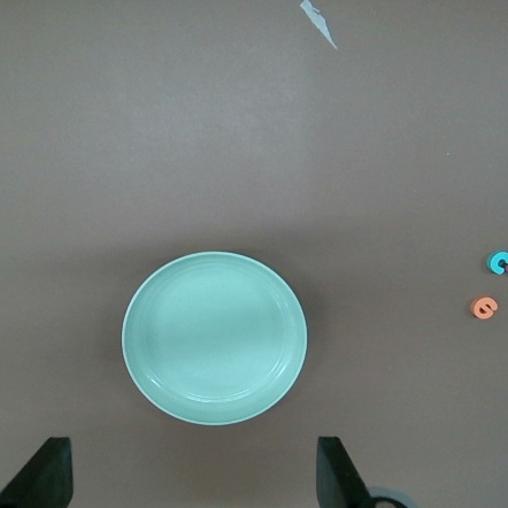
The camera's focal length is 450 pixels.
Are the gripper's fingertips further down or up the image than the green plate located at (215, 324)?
Down.
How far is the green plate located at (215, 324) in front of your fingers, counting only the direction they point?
About 32.7 cm.
